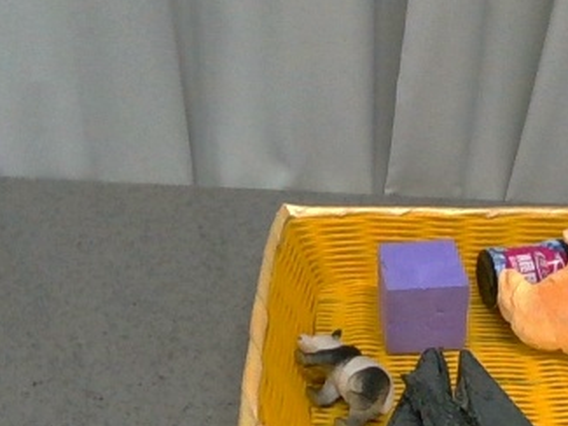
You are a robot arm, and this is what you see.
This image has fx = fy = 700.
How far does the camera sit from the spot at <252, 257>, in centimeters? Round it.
62 cm.
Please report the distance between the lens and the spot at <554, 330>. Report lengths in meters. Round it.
0.46 m.
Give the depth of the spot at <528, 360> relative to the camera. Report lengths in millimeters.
483 mm.
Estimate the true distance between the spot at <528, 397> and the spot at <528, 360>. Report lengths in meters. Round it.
0.04 m.
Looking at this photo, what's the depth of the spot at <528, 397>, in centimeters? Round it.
45 cm.
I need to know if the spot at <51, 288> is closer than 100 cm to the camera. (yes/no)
Yes.
